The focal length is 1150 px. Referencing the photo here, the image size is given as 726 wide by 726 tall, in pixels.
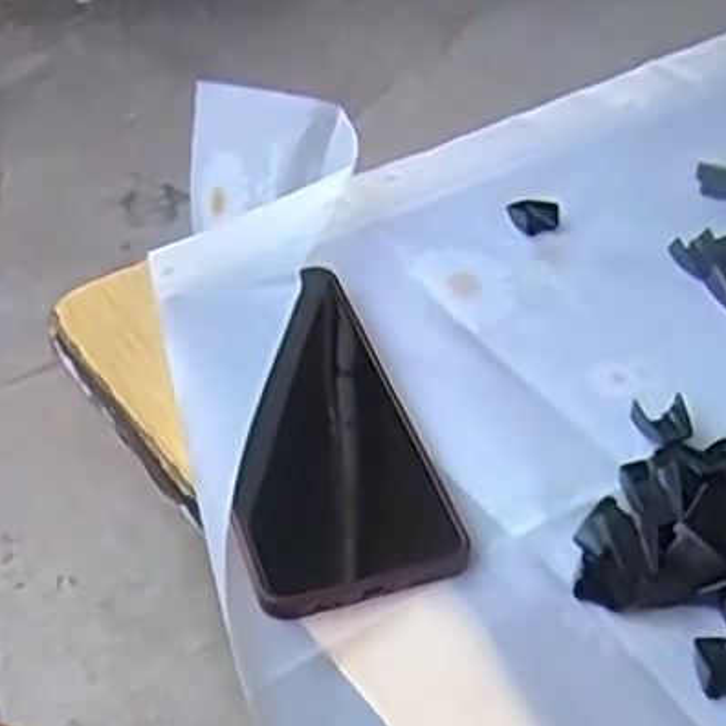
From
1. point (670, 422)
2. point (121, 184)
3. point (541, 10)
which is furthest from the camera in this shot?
point (541, 10)

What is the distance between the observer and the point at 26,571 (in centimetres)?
95.1

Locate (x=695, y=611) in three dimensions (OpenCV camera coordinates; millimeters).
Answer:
(113, 84, 395)

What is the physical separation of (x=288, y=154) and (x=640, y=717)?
0.360 m

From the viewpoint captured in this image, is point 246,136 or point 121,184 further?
point 121,184

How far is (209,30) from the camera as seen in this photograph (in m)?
1.432

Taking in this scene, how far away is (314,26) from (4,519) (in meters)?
0.805

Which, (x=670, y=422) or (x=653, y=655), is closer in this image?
(x=653, y=655)

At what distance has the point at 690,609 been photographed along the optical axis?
15.54 inches

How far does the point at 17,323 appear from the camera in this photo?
3.777 ft

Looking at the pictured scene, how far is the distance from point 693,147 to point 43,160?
35.21 inches

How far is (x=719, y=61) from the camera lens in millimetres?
680

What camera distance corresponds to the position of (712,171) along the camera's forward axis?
58.6 centimetres

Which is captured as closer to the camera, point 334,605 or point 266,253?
point 334,605

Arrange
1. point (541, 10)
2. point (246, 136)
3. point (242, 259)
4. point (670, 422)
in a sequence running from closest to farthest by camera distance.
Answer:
point (670, 422) < point (242, 259) < point (246, 136) < point (541, 10)

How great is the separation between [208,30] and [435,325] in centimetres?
104.3

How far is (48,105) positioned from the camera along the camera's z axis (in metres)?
1.351

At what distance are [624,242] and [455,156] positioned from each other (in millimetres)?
103

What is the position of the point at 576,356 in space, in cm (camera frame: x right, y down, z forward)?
(8.9, -0.3, 48.8)

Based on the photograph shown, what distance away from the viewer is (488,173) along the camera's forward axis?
1.892ft

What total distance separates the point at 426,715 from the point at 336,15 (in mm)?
1287

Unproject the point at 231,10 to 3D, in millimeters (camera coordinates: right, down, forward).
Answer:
(-164, -440, 1449)

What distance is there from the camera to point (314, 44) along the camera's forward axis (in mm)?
1483
